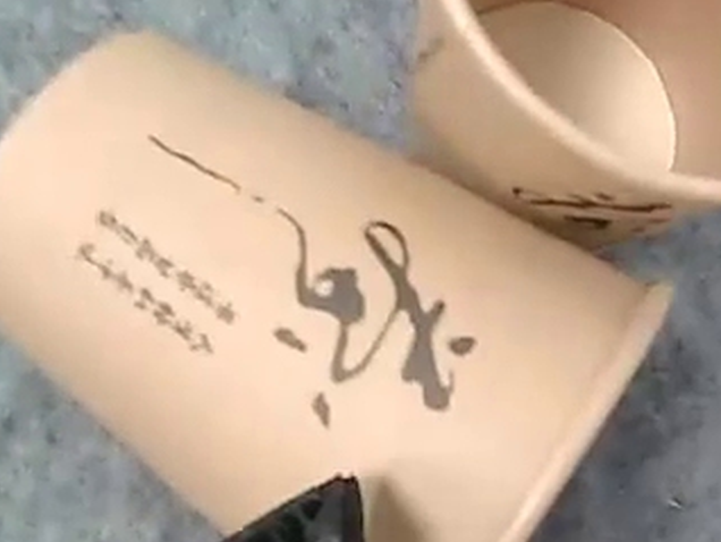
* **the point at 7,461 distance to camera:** 18.0 centimetres.
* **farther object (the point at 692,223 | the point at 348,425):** The point at 692,223.
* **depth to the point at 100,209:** 15.6 centimetres.
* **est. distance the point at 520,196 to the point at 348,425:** 4.5 centimetres.
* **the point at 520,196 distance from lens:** 15.7 centimetres.
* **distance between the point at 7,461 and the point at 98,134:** 6.0 centimetres.
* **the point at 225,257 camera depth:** 15.0 centimetres.
